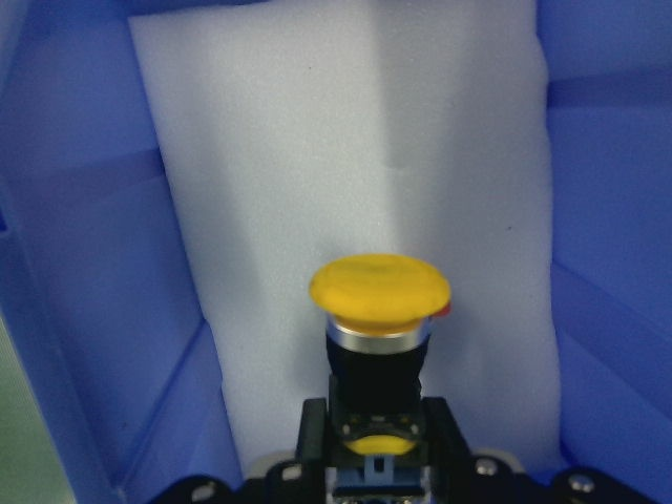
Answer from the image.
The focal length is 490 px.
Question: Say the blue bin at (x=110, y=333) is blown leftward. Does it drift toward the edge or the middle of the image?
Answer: the edge

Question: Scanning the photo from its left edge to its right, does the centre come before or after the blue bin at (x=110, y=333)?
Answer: after

